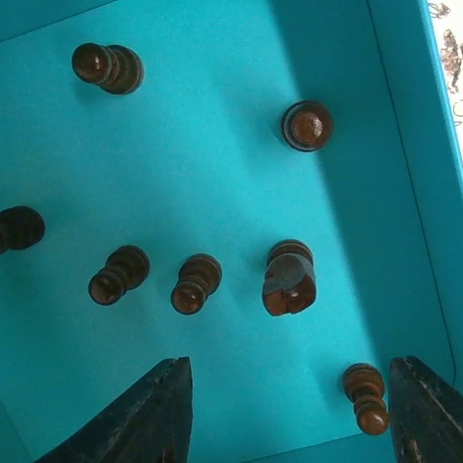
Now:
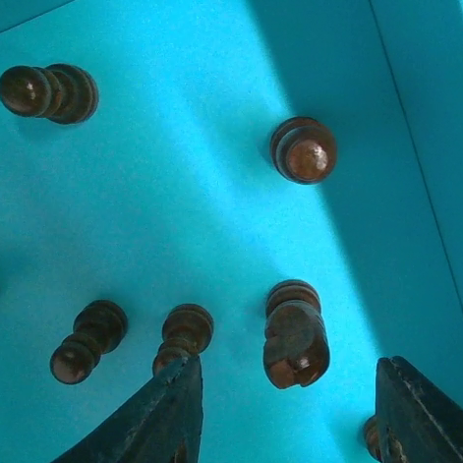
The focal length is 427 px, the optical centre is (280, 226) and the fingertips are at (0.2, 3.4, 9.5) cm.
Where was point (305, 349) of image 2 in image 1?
[297, 284]
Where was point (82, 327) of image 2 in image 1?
[113, 263]
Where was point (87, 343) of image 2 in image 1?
[119, 273]
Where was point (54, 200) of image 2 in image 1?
[99, 157]
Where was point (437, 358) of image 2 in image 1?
[410, 317]
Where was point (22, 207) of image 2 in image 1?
[73, 162]
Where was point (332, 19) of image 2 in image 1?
[338, 24]
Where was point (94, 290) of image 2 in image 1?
[125, 236]
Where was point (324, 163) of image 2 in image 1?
[320, 131]
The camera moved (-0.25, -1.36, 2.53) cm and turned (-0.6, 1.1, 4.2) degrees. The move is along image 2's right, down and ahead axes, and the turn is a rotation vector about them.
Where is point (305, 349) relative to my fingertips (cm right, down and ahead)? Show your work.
In image 1: (297, 284)
Lens distortion: small
With the camera's turn undone = (297, 284) rotated by (0.6, -1.1, -4.2) degrees = (293, 278)
Disparity in y = 278 − 349 = -71 px
Pixels from centre = 278 − 226 = 52 px
Depth = (focal length × move down − pixels from centre × move ahead) / disparity = (427 × (-1.36) − 52 × 2.53) / (-71) = (-580.72 − 131.56) / (-71) = -712.28 / (-71) = 10.0 cm
Right of the camera = (x − centre x) × depth / focal length = (305 − 280) × 10.0 / 427 = 0.6 cm
Down from the camera = (y − centre y) × depth / focal length = (349 − 226) × 10.0 / 427 = 2.9 cm
From the fingertips = (right, down, depth) − fingertips = (0.6, 2.9, 10.0) − (0.2, 3.4, 9.5) = (0.4, -0.5, 0.5) cm
Would the fingertips close on that exact spot? maybe
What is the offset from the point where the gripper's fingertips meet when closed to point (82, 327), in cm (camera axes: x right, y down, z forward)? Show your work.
In image 1: (113, 263)
Lens distortion: small
With the camera's turn undone = (113, 263) rotated by (0.6, -1.1, -4.2) degrees = (107, 271)
Disparity in y = 271 − 327 = -56 px
Pixels from centre = 271 − 226 = 45 px
Depth = (focal length × move down − pixels from centre × move ahead) / disparity = (427 × (-1.36) − 45 × 2.53) / (-56) = (-580.72 − 113.85) / (-56) = -694.57 / (-56) = 12.4 cm
Right of the camera = (x − centre x) × depth / focal length = (82 − 280) × 12.4 / 427 = -5.7 cm
Down from the camera = (y − centre y) × depth / focal length = (327 − 226) × 12.4 / 427 = 2.9 cm
From the fingertips = (right, down, depth) − fingertips = (-5.7, 2.9, 12.4) − (0.2, 3.4, 9.5) = (-5.9, -0.5, 2.9) cm
Would the fingertips close on that exact spot? no
